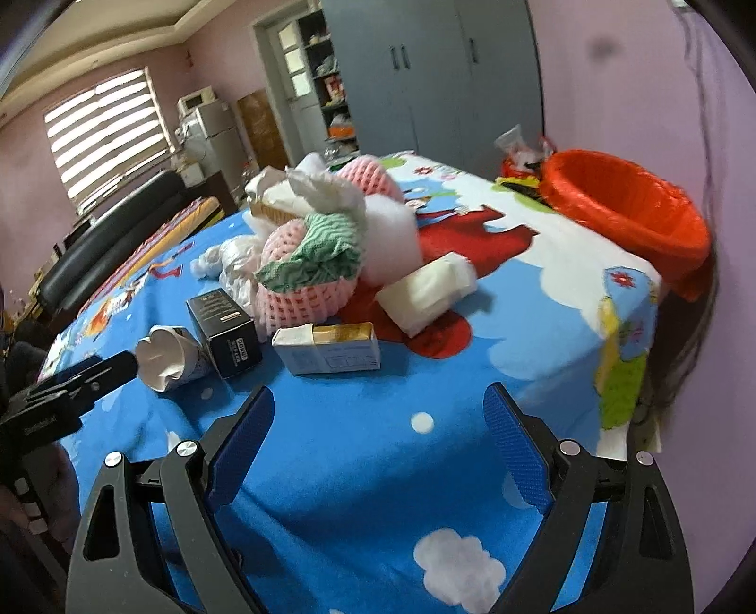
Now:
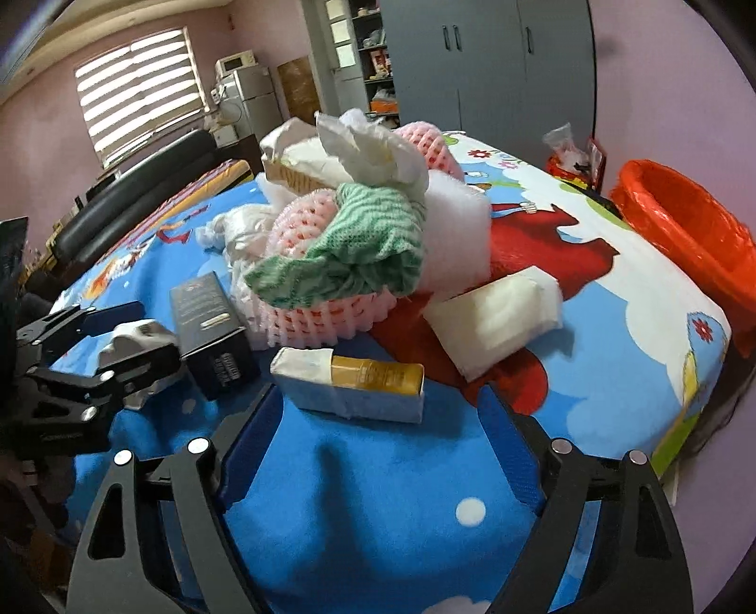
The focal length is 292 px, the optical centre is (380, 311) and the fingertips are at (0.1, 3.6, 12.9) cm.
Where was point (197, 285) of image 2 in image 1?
[209, 297]
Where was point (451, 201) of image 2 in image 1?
[385, 216]
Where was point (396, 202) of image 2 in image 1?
[342, 222]
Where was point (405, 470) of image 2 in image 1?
[371, 401]
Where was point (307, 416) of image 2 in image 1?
[300, 378]
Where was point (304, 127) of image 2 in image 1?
[275, 173]
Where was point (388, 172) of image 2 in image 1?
[336, 203]
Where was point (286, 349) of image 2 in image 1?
[281, 329]
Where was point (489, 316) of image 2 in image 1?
[418, 289]
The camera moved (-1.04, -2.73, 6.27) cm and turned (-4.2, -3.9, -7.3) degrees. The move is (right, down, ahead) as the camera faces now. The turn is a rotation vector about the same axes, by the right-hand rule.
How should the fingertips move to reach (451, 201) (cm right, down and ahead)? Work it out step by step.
In image 1: (385, 216)
Lens distortion: too large to triangulate
Depth ≈ 14.4 cm
Right of the camera ≈ 3.7 cm
Down from the camera ≈ -5.8 cm
From the fingertips = (right, down, depth) - fingertips = (3.7, -5.8, 14.4) - (0.1, 3.6, 12.9) = (3.6, -9.4, 1.5) cm
Between the fingers? no
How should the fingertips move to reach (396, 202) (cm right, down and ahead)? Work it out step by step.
In image 1: (342, 222)
Lens distortion: too large to triangulate
Depth ≈ 11.1 cm
Right of the camera ≈ 0.6 cm
Down from the camera ≈ -4.4 cm
From the fingertips = (right, down, depth) - fingertips = (0.6, -4.4, 11.1) - (0.1, 3.6, 12.9) = (0.5, -8.0, -1.8) cm
Between the fingers? no
